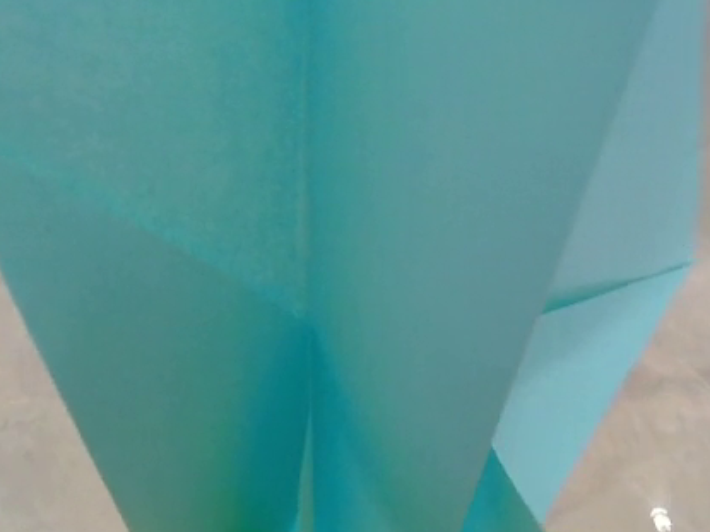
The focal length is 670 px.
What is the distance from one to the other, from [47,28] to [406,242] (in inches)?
2.92

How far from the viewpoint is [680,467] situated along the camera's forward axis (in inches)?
5.24

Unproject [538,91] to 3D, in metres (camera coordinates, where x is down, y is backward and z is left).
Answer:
(-0.030, -0.118, -0.032)

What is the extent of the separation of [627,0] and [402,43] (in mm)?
38

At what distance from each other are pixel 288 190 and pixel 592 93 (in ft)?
0.190

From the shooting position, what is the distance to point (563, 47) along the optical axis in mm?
116

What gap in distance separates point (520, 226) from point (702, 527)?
7.8 centimetres

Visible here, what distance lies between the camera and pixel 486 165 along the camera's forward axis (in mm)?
121

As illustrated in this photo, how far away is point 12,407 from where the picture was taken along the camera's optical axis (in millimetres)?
148

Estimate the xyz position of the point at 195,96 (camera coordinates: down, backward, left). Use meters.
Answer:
(-0.030, -0.126, 0.029)

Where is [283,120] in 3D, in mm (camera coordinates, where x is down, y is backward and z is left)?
(-26, -126, 13)

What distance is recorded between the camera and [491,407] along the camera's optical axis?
0.134 meters

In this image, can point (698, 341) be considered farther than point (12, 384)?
No

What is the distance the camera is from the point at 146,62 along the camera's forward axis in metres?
0.125

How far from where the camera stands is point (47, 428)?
0.487 ft

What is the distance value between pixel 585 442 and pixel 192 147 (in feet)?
0.319

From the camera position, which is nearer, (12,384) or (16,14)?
(16,14)

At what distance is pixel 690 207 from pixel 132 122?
103 mm

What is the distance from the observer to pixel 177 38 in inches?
4.86

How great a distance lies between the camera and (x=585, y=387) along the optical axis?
5.16 inches

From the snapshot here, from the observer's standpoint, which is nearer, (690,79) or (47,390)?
(690,79)
